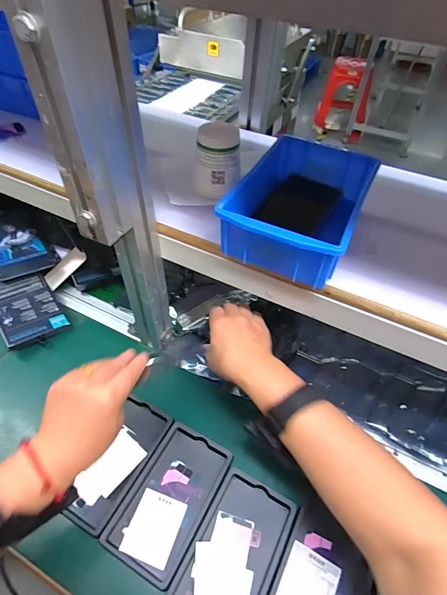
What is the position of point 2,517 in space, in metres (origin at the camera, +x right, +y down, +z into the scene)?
(-0.181, 0.181, 0.288)

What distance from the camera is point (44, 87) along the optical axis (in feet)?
0.868

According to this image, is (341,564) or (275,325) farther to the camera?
(275,325)

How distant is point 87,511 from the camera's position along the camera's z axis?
0.421m

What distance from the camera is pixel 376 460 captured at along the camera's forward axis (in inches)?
12.62

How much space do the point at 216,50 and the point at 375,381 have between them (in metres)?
1.321

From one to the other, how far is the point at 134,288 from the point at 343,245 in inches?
11.00

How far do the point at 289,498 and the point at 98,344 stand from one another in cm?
36.6

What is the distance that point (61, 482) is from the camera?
0.313 m

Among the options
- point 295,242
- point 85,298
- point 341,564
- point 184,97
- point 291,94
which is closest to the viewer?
point 295,242

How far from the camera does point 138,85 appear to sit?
1.312m

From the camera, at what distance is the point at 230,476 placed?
0.449 m

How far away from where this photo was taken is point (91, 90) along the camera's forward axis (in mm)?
275

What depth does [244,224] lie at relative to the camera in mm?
342

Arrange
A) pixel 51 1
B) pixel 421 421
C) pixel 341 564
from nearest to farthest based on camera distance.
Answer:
pixel 51 1, pixel 341 564, pixel 421 421

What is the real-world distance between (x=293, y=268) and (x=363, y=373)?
0.275 m

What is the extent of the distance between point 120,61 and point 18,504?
1.248 feet

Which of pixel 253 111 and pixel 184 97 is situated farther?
pixel 184 97

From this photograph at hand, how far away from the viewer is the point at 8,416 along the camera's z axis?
0.504 meters

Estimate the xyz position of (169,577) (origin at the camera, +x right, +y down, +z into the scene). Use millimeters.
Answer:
(-59, 303, 379)

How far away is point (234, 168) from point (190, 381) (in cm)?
31.6

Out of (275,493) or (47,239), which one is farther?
(47,239)

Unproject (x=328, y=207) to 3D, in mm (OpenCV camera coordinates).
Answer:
(133, -114, 444)
